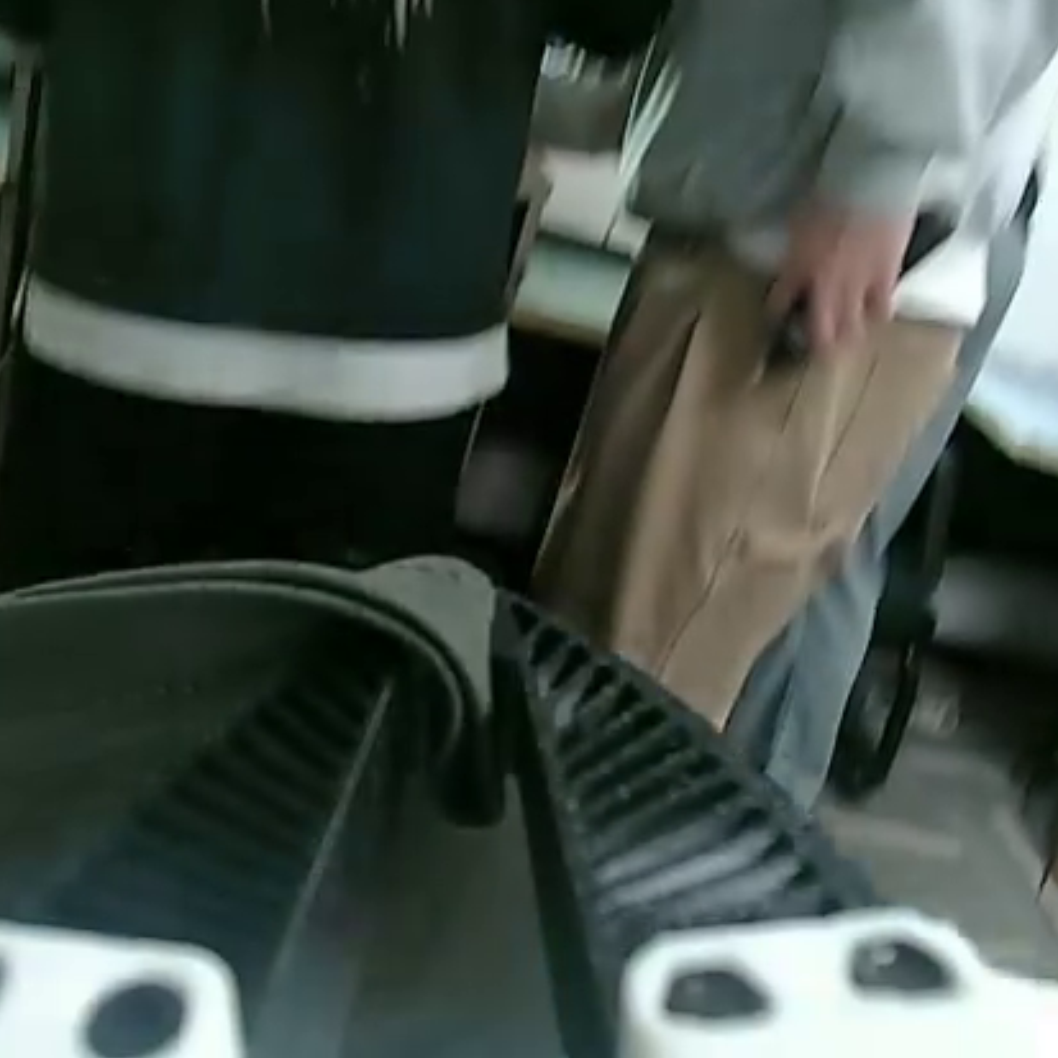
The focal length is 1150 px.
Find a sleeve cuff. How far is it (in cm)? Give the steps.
Position in the image: (869, 175)
Edge pixels: (823, 155), (923, 188)
Span in the image = √((923 - 823)² + (188 - 155)²) = 105 px
Actual span ≈ 7.3 cm
Depth = focal length × actual span / span in the image = 1150 × 7.3 / 105 = 80.0 cm
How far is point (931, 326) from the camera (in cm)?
94.7
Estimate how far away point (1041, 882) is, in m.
1.933
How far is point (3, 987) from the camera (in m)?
0.071
